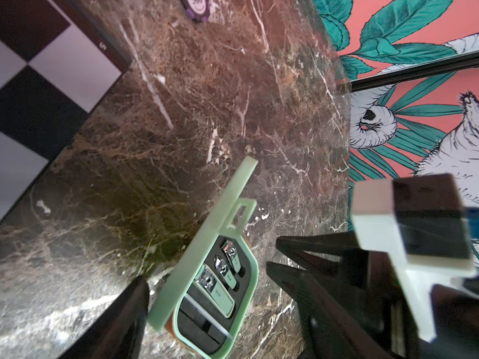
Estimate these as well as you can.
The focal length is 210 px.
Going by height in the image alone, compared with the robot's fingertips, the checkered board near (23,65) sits higher.
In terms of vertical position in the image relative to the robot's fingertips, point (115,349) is further down.
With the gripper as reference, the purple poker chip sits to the left.
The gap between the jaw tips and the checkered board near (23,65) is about 13.4 centimetres.
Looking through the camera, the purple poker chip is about 22.1 centimetres away.
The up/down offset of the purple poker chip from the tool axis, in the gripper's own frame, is 13.2 centimetres up.
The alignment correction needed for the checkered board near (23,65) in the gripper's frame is 9.4 centimetres left and 8.3 centimetres up.
